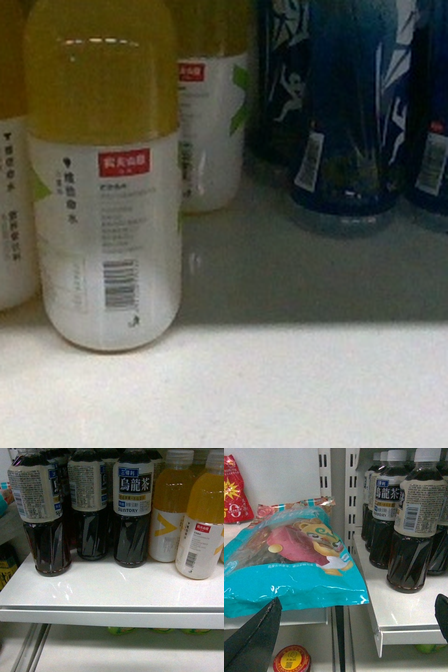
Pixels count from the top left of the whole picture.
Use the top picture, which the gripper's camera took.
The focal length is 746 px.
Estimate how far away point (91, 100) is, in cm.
29.3
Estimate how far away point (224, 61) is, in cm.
43.2
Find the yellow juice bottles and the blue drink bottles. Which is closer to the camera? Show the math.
Yellow juice bottles: pixel (100, 117), depth ≈ 29.5 cm
Blue drink bottles: pixel (376, 45), depth ≈ 40.1 cm
Compare the depths: 29.5 < 40.1
Closer: yellow juice bottles
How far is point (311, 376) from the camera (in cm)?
33.3
